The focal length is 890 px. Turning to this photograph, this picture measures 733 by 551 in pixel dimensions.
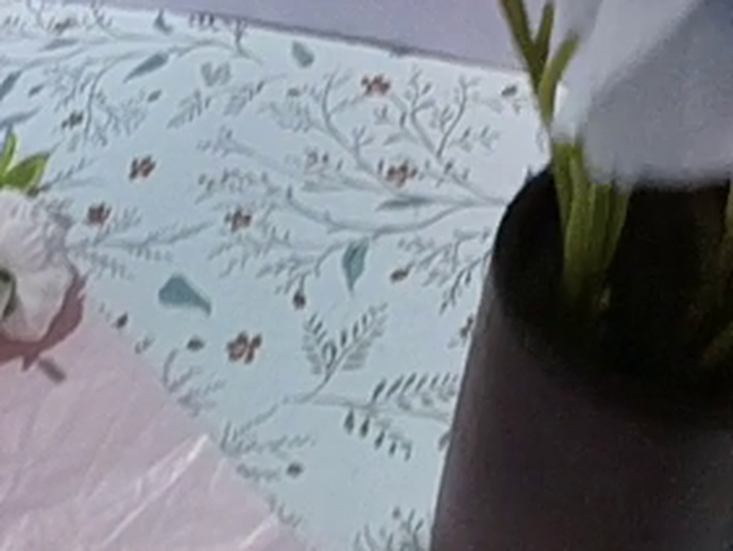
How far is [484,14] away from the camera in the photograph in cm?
49.7

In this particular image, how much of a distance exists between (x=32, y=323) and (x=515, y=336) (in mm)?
296

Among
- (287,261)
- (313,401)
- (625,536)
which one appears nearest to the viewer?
(625,536)

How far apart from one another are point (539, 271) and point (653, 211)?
26 mm

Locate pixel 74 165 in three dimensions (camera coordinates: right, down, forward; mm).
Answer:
(-170, -65, 496)

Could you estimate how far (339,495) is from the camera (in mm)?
362

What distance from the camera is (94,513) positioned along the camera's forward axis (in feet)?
1.176

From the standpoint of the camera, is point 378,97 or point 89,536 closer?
point 89,536

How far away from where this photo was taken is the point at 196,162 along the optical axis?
0.490 meters

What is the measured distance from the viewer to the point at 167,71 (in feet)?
1.780

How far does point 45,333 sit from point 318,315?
13.3cm

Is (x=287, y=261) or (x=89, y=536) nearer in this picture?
(x=89, y=536)

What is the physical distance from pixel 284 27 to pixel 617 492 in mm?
449

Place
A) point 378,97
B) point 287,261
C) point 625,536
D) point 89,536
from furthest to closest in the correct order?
point 378,97
point 287,261
point 89,536
point 625,536

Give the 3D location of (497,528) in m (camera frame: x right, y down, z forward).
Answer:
(0.034, 0.064, 0.219)

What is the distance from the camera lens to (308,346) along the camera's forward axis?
40.9 cm

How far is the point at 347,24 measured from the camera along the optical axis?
543 mm

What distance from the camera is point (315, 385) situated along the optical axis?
396mm

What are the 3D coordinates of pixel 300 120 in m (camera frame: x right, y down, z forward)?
(-0.038, -0.089, 0.505)

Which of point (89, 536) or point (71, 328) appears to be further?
point (71, 328)

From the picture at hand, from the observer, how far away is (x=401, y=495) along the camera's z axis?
36.1 centimetres

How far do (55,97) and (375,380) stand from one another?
0.968ft

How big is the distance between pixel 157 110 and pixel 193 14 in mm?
98
